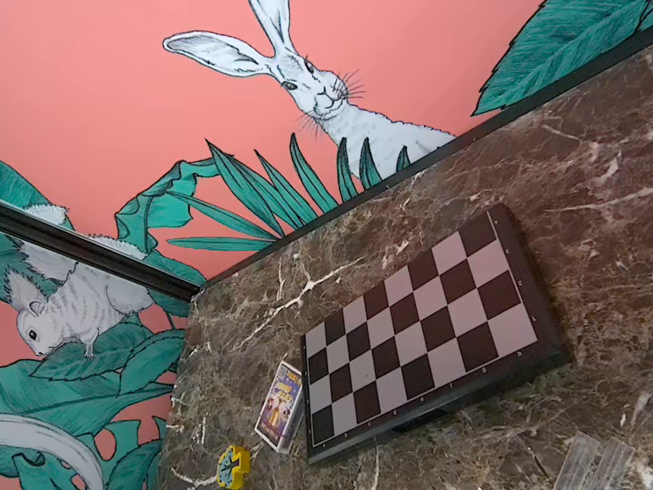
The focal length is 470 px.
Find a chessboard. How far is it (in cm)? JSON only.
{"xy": [451, 330], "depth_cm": 41.9}
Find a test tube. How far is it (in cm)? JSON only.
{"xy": [581, 454], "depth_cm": 33.4}
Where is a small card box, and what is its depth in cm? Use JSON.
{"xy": [280, 411], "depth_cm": 56.9}
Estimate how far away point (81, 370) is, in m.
0.78
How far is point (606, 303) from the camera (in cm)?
36.0
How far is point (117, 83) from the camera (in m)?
0.55
